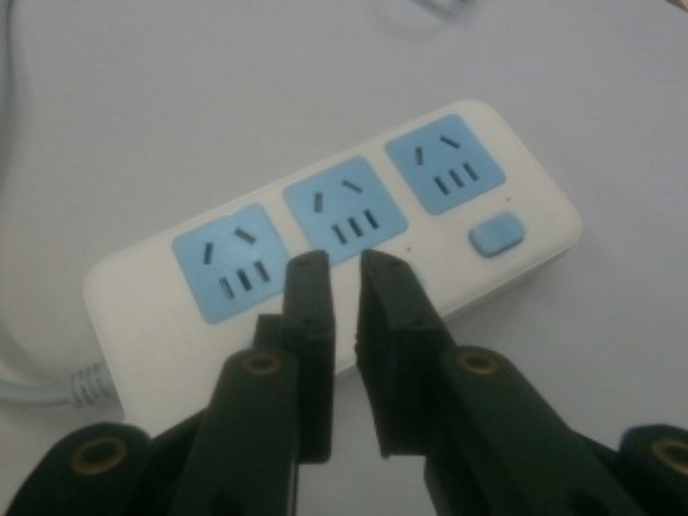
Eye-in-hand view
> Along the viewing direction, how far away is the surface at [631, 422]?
Maybe 17.6 centimeters.
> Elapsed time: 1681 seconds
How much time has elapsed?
1681 seconds
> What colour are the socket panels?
Light blue
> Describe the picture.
A dark gripper is held over a white power strip with three light blue socket panels, lying on a plain pale surface.
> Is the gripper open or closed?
The gripper is slightly open, with a narrow gap between its fingers.
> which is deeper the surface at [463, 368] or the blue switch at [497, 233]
The blue switch at [497, 233] is farther.
